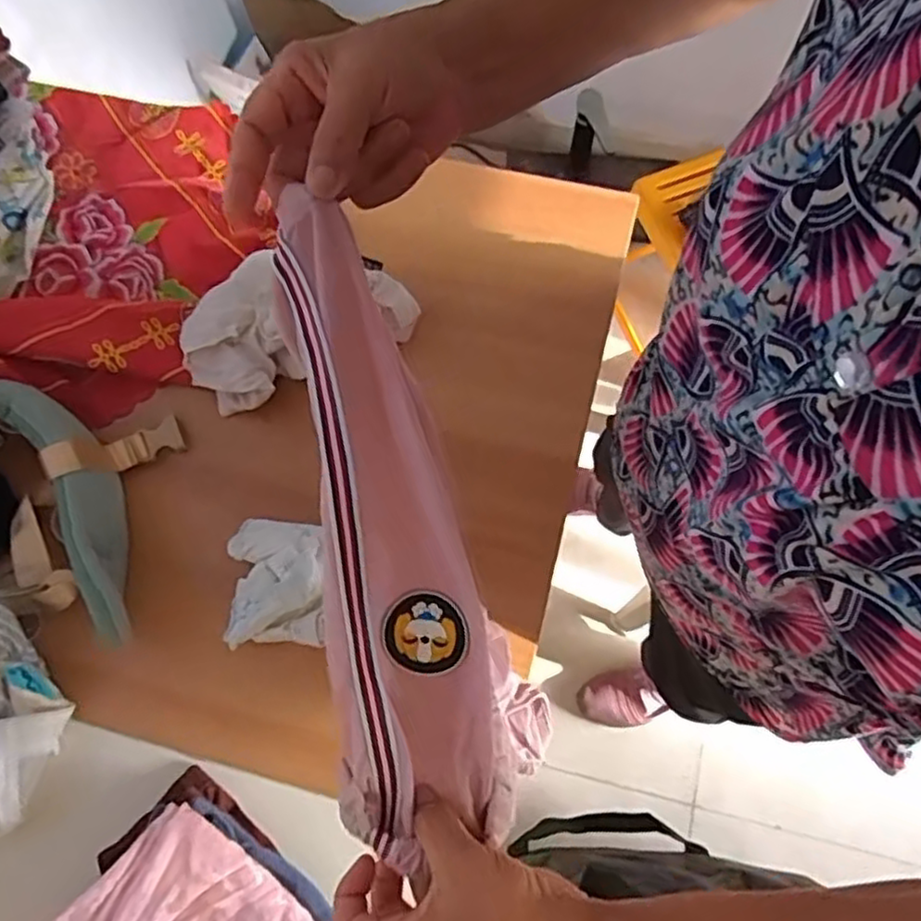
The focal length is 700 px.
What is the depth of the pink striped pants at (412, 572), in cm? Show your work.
Endpoints: (334, 201), (417, 870)
Real size ≈ 35.2 cm
Size in the image = √((417 − 334)² + (870 − 201)²) = 674 px
Depth = focal length × real size / size in the image = 700 × 35.2 / 674 = 36.6 cm
